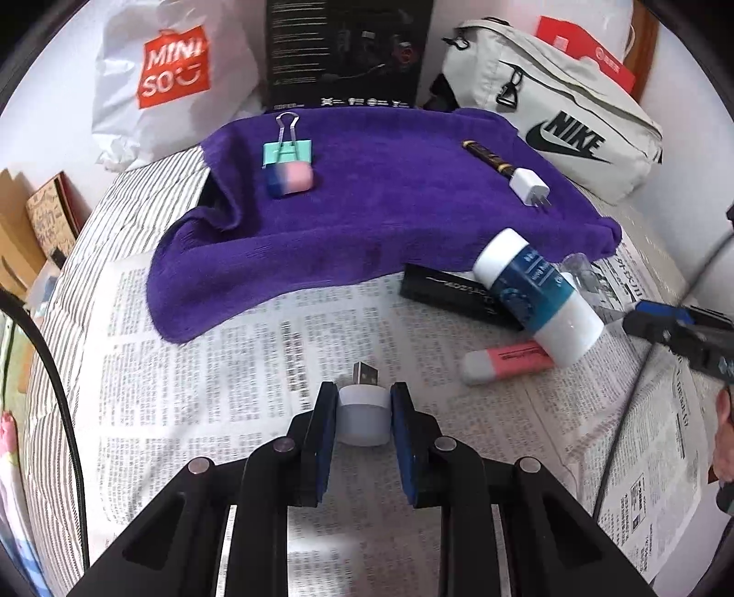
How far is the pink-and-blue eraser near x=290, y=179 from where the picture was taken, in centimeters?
About 18.3 centimeters.

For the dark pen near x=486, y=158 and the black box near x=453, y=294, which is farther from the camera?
The dark pen.

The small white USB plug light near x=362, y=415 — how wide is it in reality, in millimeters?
About 20 millimeters.

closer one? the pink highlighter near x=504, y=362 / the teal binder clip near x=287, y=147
The pink highlighter.

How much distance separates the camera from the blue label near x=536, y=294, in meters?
About 0.119 meters.

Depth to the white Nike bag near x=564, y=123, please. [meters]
About 0.233 meters.

